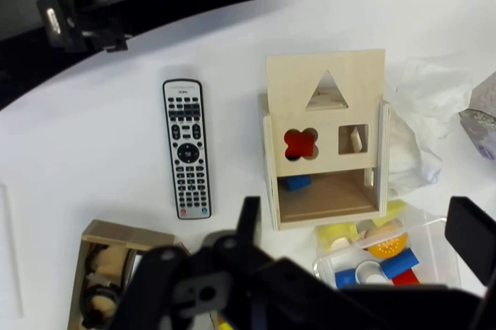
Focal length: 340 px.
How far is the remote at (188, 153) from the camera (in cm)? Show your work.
True size ≈ 20.5 cm
Opposite edges: (181, 79), (195, 218)
Size in pixels = √((195 − 181)² + (218 − 79)²) = 140 px
Depth = focal length × true size ÷ size in pixels = 340 × 20.5 ÷ 140 = 49.8 cm
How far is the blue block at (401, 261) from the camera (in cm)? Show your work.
True size ≈ 6.1 cm
Opposite edges: (383, 272), (414, 255)
Size in pixels = √((414 − 383)² + (272 − 255)²) = 35 px
Depth = focal length × true size ÷ size in pixels = 340 × 6.1 ÷ 35 = 59.3 cm
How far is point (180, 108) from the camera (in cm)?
46.2
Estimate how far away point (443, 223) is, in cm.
60.4
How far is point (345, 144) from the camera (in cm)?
41.1
